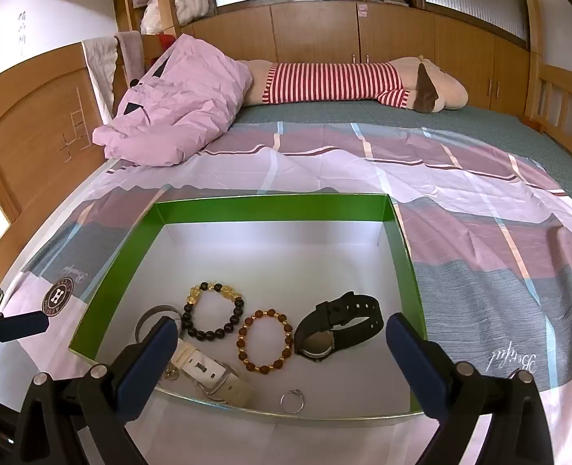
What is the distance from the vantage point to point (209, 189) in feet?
1.402

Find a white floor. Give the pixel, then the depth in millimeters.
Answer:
(278, 269), 274 millimeters

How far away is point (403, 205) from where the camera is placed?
0.328 m

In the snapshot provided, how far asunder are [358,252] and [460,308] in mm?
133

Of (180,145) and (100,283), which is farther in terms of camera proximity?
(180,145)

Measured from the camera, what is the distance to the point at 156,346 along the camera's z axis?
0.077m

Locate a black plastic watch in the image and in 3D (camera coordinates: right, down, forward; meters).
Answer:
(340,323), at (0.037, 0.061, 0.160)

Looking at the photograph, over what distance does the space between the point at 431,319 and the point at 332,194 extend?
0.160 metres

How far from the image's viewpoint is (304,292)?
248mm

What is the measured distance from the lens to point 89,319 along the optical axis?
168mm

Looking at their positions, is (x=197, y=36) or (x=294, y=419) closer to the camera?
(x=294, y=419)

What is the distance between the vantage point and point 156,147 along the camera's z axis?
0.500m

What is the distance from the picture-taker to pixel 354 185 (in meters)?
0.379

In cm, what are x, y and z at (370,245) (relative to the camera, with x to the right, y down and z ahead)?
(9.9, 1.5, 28.2)

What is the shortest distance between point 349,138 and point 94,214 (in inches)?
23.00

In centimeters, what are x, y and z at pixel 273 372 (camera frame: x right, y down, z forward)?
(-1.1, 11.8, 18.9)

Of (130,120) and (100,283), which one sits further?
(130,120)

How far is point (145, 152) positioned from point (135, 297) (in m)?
0.405

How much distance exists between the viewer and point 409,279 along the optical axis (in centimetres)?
16.9

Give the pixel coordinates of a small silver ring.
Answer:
(292, 401)
